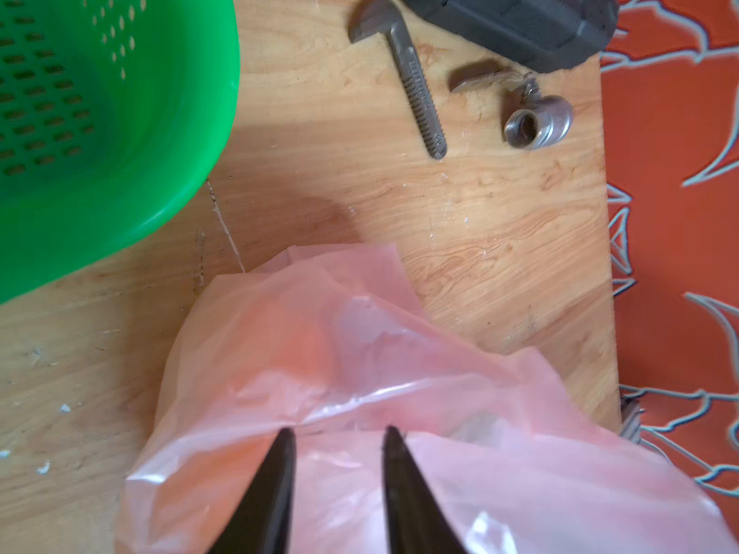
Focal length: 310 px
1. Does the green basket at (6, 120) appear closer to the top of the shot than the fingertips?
yes
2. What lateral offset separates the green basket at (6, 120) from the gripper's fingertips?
0.144m left
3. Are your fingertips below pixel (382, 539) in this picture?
no
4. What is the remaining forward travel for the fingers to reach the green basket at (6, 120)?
0.091m
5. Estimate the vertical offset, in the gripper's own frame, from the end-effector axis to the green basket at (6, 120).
0.080m up
